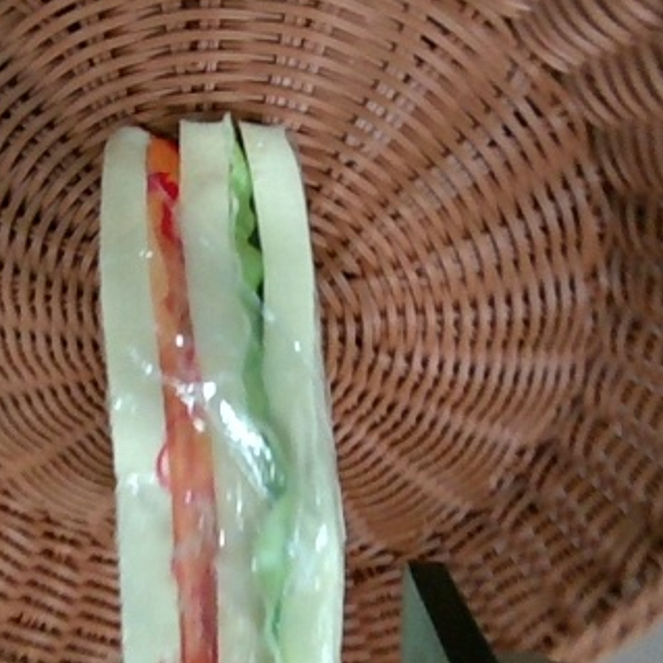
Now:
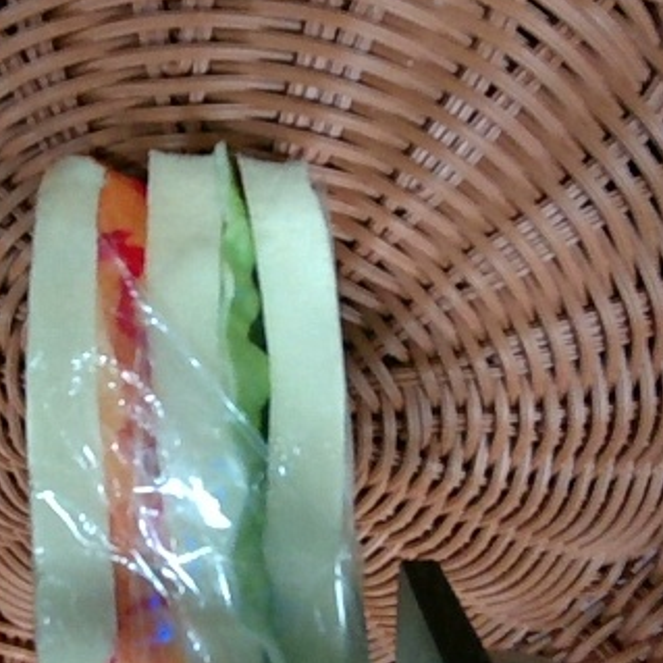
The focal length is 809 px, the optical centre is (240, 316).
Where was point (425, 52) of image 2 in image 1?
[361, 54]
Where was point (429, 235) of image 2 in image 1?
[370, 180]
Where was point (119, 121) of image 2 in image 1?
[156, 105]
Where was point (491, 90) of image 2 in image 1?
[406, 78]
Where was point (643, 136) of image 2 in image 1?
[511, 108]
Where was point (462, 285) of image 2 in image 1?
[395, 216]
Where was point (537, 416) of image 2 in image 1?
[455, 316]
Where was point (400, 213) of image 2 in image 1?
[350, 163]
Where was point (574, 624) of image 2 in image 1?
[503, 500]
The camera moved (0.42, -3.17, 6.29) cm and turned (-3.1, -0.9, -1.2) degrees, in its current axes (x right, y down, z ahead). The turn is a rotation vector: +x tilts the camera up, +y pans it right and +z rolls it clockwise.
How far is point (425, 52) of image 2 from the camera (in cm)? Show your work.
Match in image 1: (361, 54)
Lens distortion: small
With the camera's turn undone = (361, 54) rotated by (3.1, 0.9, 1.2) degrees = (383, 7)
Parallax in y = 7 - 52 = -45 px
Pixels from centre = 7 - 316 = -309 px
Depth = (focal length * move down - pixels from centre * move ahead) / parallax = (809 * (-3.17) - (-309) * 6.29) / (-45) = (-2564.53 - (-1943.61)) / (-45) = -620.92 / (-45) = 13.8 cm
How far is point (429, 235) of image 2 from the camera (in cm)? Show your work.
Match in image 1: (370, 180)
Lens distortion: small
With the camera's turn undone = (370, 180) rotated by (3.1, 0.9, 1.2) degrees = (388, 137)
Parallax in y = 137 - 235 = -98 px
Pixels from centre = 137 - 316 = -179 px
Depth = (focal length * move down - pixels from centre * move ahead) / parallax = (809 * (-3.17) - (-179) * 6.29) / (-98) = (-2564.53 - (-1125.91)) / (-98) = -1438.62 / (-98) = 14.7 cm
